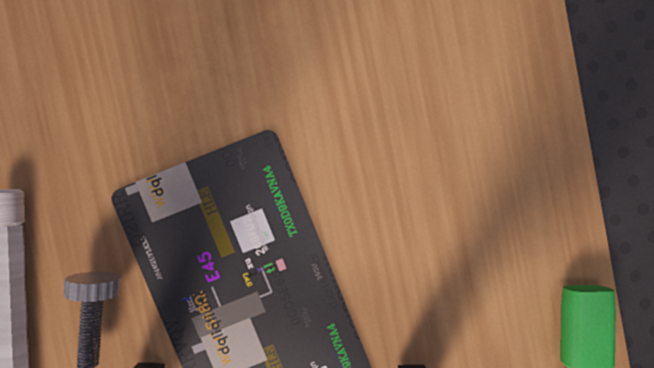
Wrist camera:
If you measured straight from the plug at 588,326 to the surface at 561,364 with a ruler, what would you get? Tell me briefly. They're about 1.7 cm apart.
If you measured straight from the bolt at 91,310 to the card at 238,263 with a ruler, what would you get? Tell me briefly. They're about 4.3 cm apart.
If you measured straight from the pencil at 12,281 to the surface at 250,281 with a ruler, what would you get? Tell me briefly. They're about 6.8 cm apart.
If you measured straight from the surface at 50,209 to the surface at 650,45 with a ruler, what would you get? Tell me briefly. They're about 19.2 cm apart.
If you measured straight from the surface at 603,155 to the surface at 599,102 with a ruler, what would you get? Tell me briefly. They're about 1.7 cm apart.
